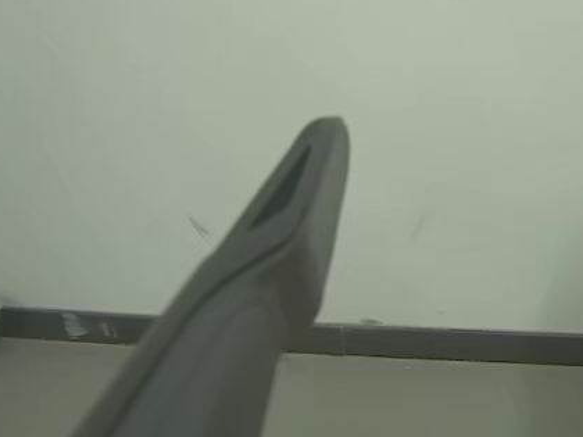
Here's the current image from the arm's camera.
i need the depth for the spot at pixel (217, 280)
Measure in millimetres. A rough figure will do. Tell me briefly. Around 86 millimeters.
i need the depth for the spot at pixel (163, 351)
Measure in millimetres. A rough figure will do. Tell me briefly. Around 78 millimeters.
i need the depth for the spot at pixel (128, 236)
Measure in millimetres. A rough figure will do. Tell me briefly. Around 967 millimeters.
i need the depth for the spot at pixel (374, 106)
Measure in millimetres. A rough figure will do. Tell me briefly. Around 754 millimeters.
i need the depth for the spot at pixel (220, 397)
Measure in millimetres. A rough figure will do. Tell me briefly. Around 75 millimeters.
